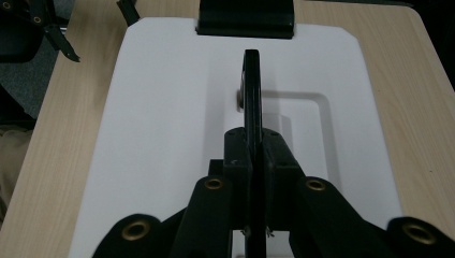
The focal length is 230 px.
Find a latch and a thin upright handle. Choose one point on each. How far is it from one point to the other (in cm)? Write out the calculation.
Latch: pixel (245, 18), depth ≈ 14.7 cm
Thin upright handle: pixel (252, 97), depth ≈ 9.7 cm
Gap in the image plane ≈ 5.6 cm
Depth gap = 14.7 - 9.7 = 5.0 cm
Total distance = √(gap in the image plane² + depth gap²) = √(5.6² + 5.0²) = 7.5 cm
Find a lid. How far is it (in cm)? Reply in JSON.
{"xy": [161, 133], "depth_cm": 12.0}
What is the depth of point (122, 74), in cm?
13.9
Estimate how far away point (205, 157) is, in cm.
11.4
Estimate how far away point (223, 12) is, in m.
0.147
